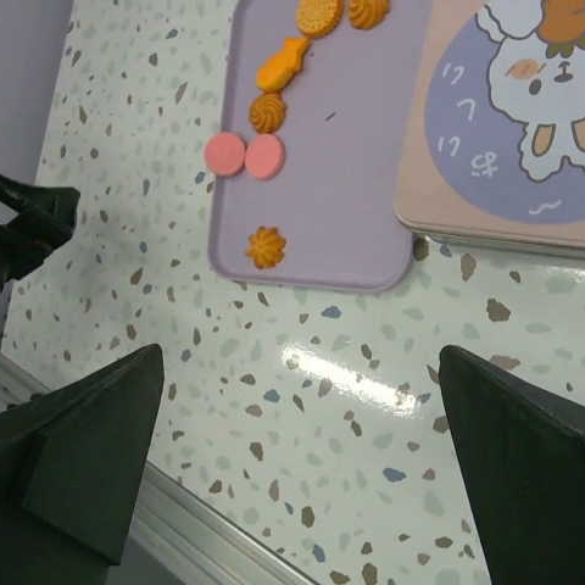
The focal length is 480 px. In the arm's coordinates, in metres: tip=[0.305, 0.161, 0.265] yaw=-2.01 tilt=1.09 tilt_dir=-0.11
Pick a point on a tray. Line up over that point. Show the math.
Tray: at (332, 195)
Spot straight below the gripper: (482, 357)
Offset right in the picture ~ -0.124 m
Offset up in the picture ~ 0.146 m
Picture right, in the arm's axes = (cos(yaw), sin(yaw)) = (cos(-2.01), sin(-2.01)) = (-0.425, -0.905)
Picture up, in the arm's axes = (-sin(yaw), cos(yaw)) = (0.905, -0.425)
Move = offset right * picture right + offset up * picture up = -0.124 * (-0.425, -0.905) + 0.146 * (0.905, -0.425) = (0.185, 0.050) m
New position = tip + move = (0.305, 0.161) + (0.185, 0.050) = (0.490, 0.211) m
Distance to move = sqrt(0.185**2 + 0.050**2) = 0.192 m
Lined up before moving (within 0.02 m)? 0.192 >= 0.02, so no
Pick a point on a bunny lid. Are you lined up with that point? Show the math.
Bunny lid: at (551, 122)
Spot straight below the gripper: (482, 357)
Offset right in the picture ~ 0.061 m
Offset up in the picture ~ 0.140 m
Picture right, in the arm's axes = (cos(yaw), sin(yaw)) = (cos(-2.01), sin(-2.01)) = (-0.425, -0.905)
Picture up, in the arm's axes = (-sin(yaw), cos(yaw)) = (0.905, -0.425)
Move = offset right * picture right + offset up * picture up = 0.061 * (-0.425, -0.905) + 0.140 * (0.905, -0.425) = (0.101, -0.115) m
New position = tip + move = (0.305, 0.161) + (0.101, -0.115) = (0.406, 0.046) m
Distance to move = sqrt(0.101**2 + (-0.115)**2) = 0.153 m
Lined up (within 0.02 m)? 0.153 >= 0.02, so no
